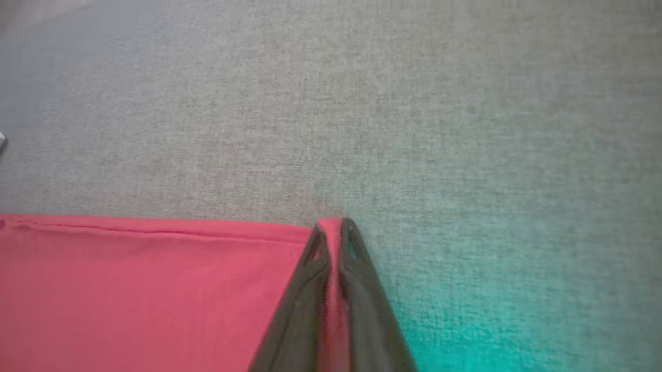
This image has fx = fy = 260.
the red hem at (x=154, y=268) depth estimate (m) = 0.109
pixel (x=563, y=163) camera depth (m) = 0.090
pixel (x=441, y=358) vs pixel (x=368, y=134) closest = pixel (x=441, y=358)
